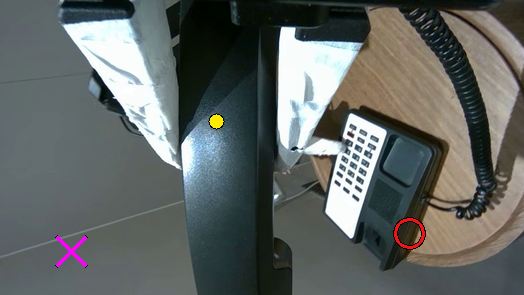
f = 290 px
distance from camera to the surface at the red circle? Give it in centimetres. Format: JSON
{"value_cm": 42.3}
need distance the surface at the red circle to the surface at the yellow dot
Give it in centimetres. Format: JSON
{"value_cm": 42.0}
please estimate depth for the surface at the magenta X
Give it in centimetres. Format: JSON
{"value_cm": 79.6}
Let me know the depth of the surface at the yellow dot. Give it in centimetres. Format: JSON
{"value_cm": 10.0}
